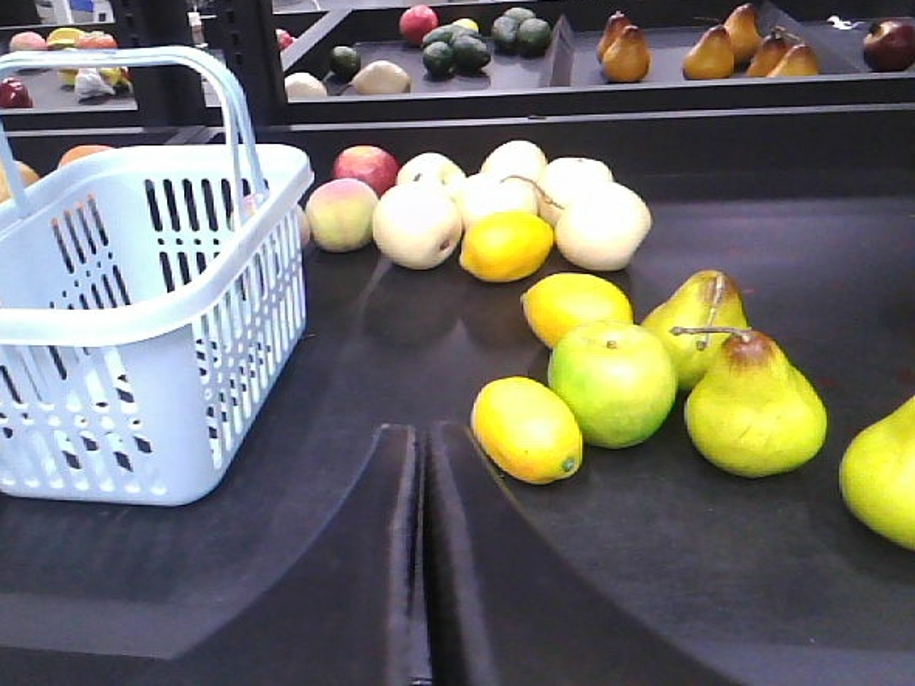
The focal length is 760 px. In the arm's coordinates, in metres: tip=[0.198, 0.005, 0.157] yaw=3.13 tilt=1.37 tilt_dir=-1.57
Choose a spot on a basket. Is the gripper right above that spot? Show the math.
Basket: pixel (81, 408)
Spot straight below the gripper: below the picture
Gap right in the picture ≈ -0.191 m
Gap up in the picture ≈ 0.247 m
Picture right, in the arm's axes = (cos(yaw), sin(yaw)) = (cos(3.13), sin(3.13)) = (-1.000, 0.012)
Picture up, in the arm's axes = (-sin(yaw), cos(yaw)) = (-0.012, -1.000)
Move = gap right × picture right + gap up × picture up = -0.191 × (-1.000, 0.012) + 0.247 × (-0.012, -1.000) = (0.188, -0.249) m
Goal = tip + move = (0.198, 0.005) + (0.188, -0.249) = (0.386, -0.244) m
Distance to move = √(0.188² + (-0.249)²) = 0.312 m
Lined up (within 0.02 m)? 0.312 ≥ 0.02, so no
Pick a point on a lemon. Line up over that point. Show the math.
Lemon: pixel (524, 429)
Spot straight below the gripper: below the picture
Gap right in the picture ≈ 0.062 m
Gap up in the picture ≈ 0.254 m
Picture right, in the arm's axes = (cos(yaw), sin(yaw)) = (cos(3.13), sin(3.13)) = (-1.000, 0.012)
Picture up, in the arm's axes = (-sin(yaw), cos(yaw)) = (-0.012, -1.000)
Move = gap right × picture right + gap up × picture up = 0.062 × (-1.000, 0.012) + 0.254 × (-0.012, -1.000) = (-0.065, -0.253) m
Goal = tip + move = (0.198, 0.005) + (-0.065, -0.253) = (0.133, -0.248) m
Distance to move = √((-0.065)² + (-0.253)²) = 0.261 m
Lined up to begin with (within 0.02 m)? 0.261 ≥ 0.02, so no
